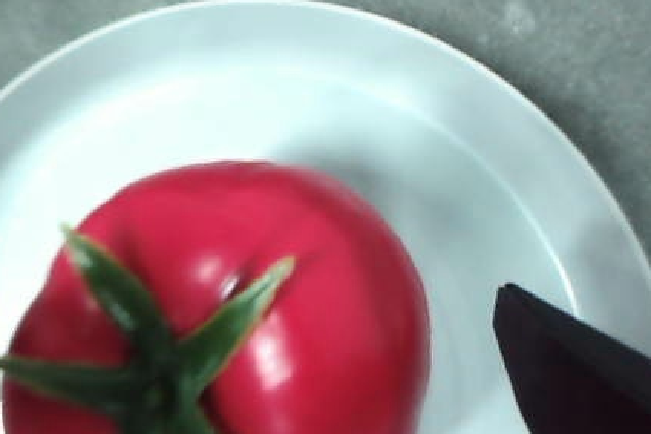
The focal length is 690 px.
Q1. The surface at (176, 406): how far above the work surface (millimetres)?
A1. 72 mm.

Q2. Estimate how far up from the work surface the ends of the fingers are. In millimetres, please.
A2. 53 mm.

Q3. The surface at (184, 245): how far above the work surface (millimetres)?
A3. 65 mm.

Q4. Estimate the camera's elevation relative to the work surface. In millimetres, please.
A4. 178 mm.

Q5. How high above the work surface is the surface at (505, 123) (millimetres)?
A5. 15 mm.

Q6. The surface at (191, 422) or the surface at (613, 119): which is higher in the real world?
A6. The surface at (191, 422).

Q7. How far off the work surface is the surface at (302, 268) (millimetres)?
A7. 66 mm.

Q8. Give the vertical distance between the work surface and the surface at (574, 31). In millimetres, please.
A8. 0 mm.

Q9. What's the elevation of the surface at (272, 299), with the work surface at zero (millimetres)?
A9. 71 mm.

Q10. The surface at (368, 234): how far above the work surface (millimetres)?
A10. 56 mm.

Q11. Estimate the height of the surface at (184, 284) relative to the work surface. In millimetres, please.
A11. 67 mm.

